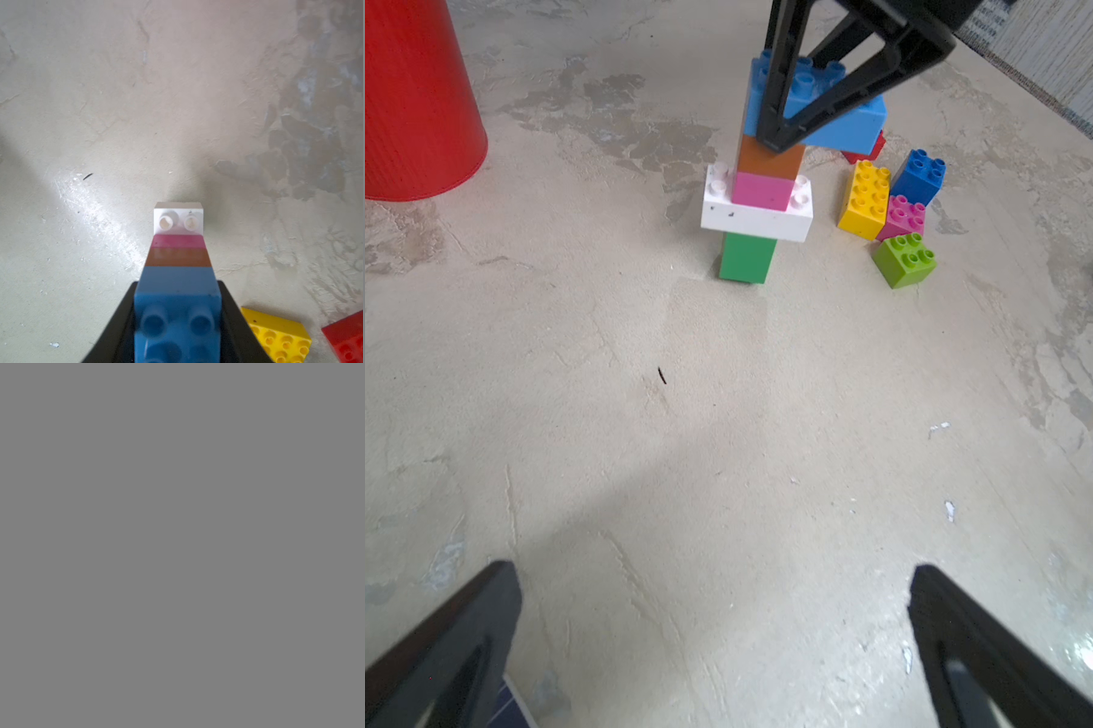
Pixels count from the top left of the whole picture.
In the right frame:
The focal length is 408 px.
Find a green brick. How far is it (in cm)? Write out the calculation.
Position in the image: (746, 256)
Endpoints: (721, 256), (770, 262)
Size in pixels = sqrt((770 - 721)^2 + (262 - 256)^2) = 49 px
Actual size ≈ 3.2 cm
Depth = focal length * actual size / size in pixels = 408 * 3.2 / 49 = 26.6 cm
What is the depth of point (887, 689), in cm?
19.3
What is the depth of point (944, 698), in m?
0.082
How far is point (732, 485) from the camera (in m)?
0.224
